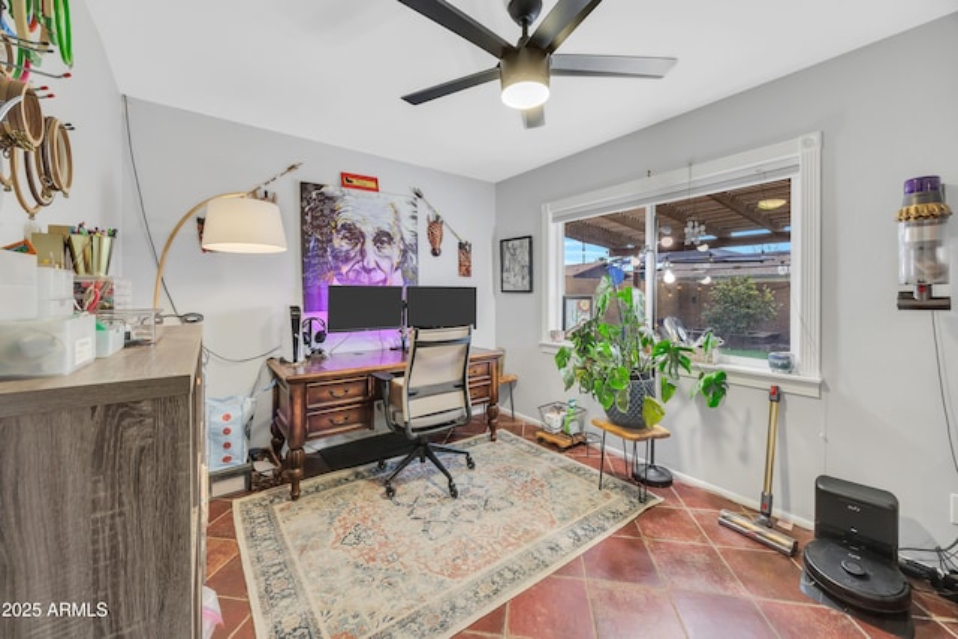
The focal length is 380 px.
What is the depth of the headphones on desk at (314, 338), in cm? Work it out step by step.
Endpoints: (312, 316), (315, 354)
Physical size ≈ 28.7 cm
Size in the image = √((315 - 312)² + (354 - 316)²) = 38 px
Depth = focal length × physical size / size in the image = 380 × 28.7 / 38 = 287.0 cm
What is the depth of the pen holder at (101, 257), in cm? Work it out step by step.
Endpoints: (104, 234), (98, 276)
Physical size ≈ 12.6 cm
Size in the image = √((104 - 98)² + (276 - 234)²) = 42 px
Depth = focal length × physical size / size in the image = 380 × 12.6 / 42 = 114.0 cm
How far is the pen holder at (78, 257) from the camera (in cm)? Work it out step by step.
Endpoints: (79, 233), (81, 276)
Physical size ≈ 11.4 cm
Size in the image = √((81 - 79)² + (276 - 233)²) = 43 px
Depth = focal length × physical size / size in the image = 380 × 11.4 / 43 = 100.7 cm
